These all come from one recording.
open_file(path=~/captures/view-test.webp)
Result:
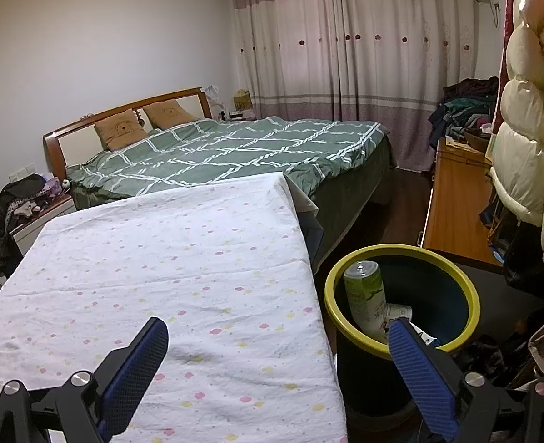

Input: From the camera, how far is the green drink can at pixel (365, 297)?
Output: approximately 39.5 centimeters
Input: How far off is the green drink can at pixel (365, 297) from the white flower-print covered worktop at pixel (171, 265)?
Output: approximately 29.3 centimeters
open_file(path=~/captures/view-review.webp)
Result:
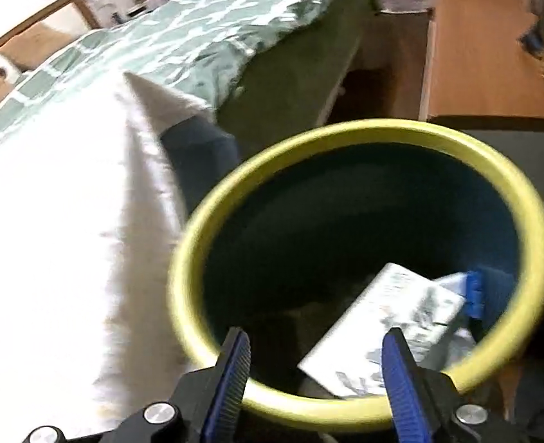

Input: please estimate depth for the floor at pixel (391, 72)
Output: approximately 192.3 centimeters
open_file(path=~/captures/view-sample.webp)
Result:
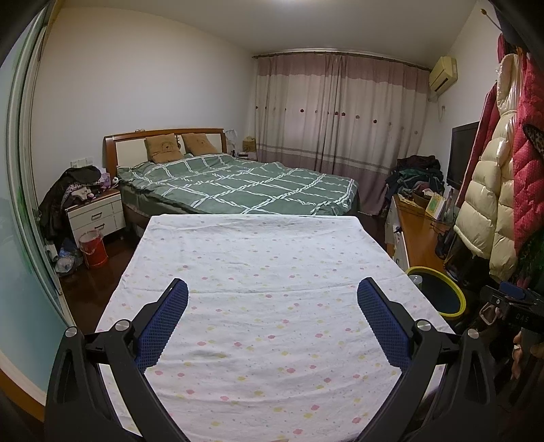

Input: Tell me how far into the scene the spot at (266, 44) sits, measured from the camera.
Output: approximately 248.0 centimeters
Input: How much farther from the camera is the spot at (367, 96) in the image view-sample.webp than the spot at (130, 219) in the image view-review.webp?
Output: 219.4 centimeters
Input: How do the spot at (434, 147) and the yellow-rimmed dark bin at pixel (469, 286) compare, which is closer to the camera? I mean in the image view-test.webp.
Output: the yellow-rimmed dark bin at pixel (469, 286)
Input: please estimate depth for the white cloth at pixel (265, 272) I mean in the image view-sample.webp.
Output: approximately 40.9 centimeters
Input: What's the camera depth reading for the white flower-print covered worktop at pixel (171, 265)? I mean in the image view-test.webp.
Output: approximately 38.5 centimeters
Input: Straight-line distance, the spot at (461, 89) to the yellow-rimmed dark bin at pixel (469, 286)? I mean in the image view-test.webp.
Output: approximately 236.4 centimeters
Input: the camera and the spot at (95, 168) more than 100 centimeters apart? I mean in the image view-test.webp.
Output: yes
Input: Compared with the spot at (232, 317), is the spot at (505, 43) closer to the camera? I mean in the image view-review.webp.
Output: no
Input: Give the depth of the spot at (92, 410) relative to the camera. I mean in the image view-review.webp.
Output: approximately 14.4 centimeters
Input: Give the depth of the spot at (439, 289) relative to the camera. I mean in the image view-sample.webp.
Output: approximately 49.1 centimeters
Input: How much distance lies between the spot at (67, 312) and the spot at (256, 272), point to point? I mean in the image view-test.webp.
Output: approximately 28.4 centimeters
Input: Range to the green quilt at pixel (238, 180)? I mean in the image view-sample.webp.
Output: approximately 180.1 centimeters
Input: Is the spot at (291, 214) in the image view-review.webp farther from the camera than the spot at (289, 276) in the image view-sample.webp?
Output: no
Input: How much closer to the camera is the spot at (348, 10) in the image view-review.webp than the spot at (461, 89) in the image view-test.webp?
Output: 28.6 centimeters
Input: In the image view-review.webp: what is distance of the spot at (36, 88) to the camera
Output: approximately 188.6 centimeters
